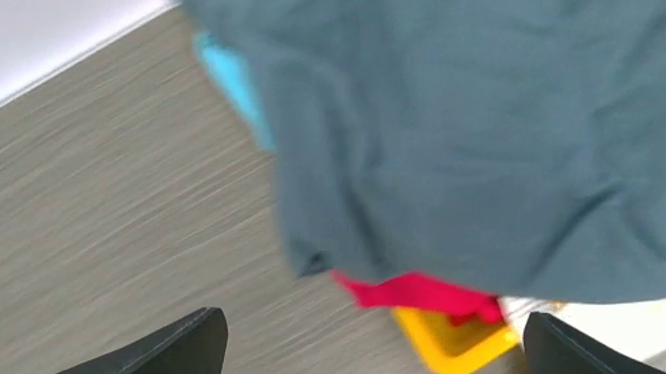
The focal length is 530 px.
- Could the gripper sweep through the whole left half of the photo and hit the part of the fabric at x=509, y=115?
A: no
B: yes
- A
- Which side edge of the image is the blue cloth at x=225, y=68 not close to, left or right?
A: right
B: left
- A
